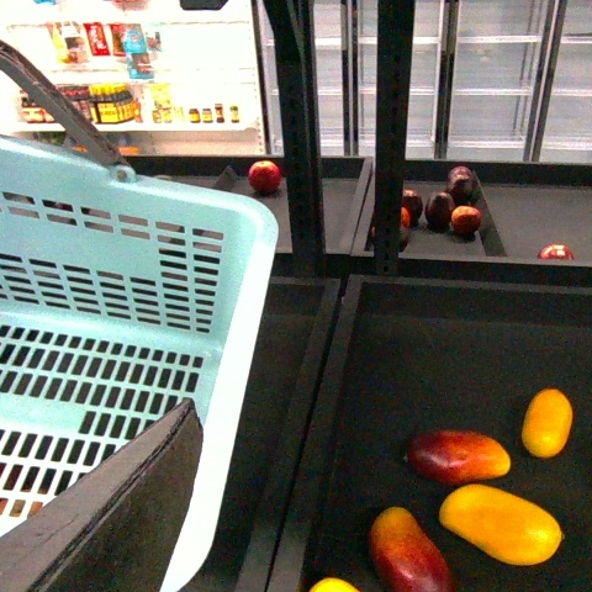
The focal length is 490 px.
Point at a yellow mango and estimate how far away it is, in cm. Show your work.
Pixel: (518, 533)
Opposite edges: (486, 553), (514, 496)
Apparent span = sqrt((514 - 486)**2 + (553 - 496)**2) = 64 px
Real span ~ 6.4 cm
Depth = focal length * real span / apparent span = 490 * 6.4 / 64 = 49.0 cm
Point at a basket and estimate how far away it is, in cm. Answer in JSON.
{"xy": [112, 284], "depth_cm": 45.6}
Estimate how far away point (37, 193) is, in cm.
38.2
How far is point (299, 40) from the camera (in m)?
0.684
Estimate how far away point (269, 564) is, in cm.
45.2
